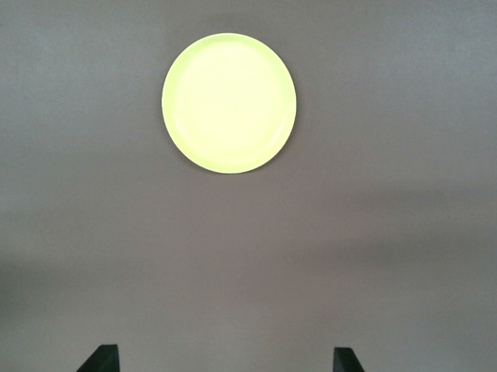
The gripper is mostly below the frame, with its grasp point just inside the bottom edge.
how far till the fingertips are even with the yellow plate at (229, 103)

14.7 in forward.

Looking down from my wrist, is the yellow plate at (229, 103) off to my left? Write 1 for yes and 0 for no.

1

